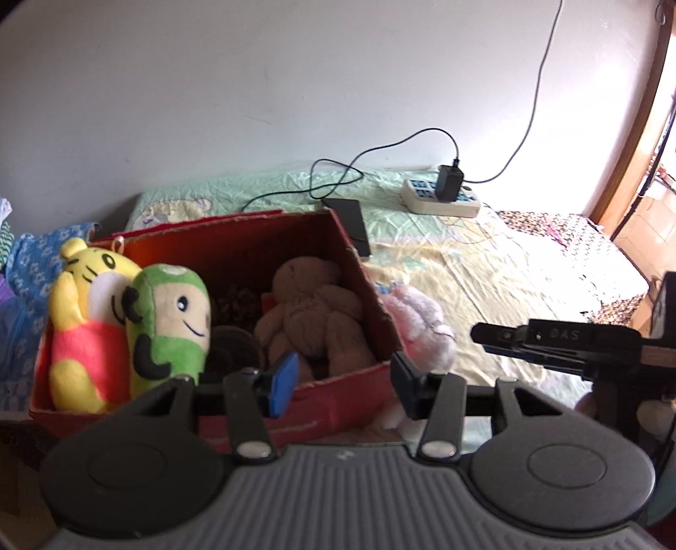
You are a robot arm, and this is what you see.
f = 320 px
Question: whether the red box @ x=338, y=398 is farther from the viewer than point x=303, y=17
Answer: no

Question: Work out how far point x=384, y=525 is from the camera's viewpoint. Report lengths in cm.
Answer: 4.0 centimetres

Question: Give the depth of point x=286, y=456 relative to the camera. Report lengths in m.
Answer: 0.058 metres

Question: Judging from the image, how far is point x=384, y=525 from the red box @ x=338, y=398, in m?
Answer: 0.182 metres

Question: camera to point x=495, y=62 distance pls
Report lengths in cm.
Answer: 57.4 centimetres

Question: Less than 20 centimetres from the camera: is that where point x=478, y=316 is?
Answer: no

